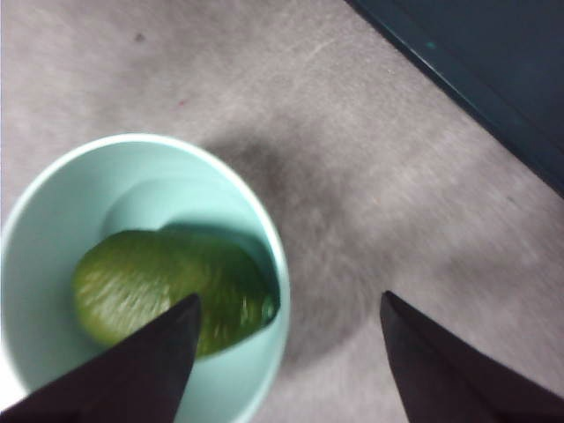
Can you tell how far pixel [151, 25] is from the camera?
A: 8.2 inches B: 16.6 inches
A
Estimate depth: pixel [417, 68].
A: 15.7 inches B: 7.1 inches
B
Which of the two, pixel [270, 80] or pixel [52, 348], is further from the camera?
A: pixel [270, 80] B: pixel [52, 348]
A
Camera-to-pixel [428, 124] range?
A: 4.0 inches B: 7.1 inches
B
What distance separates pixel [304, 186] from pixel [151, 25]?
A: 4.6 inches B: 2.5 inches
A
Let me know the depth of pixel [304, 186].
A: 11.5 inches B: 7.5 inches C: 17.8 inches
B
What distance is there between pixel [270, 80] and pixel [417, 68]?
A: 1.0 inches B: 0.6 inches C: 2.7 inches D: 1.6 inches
C
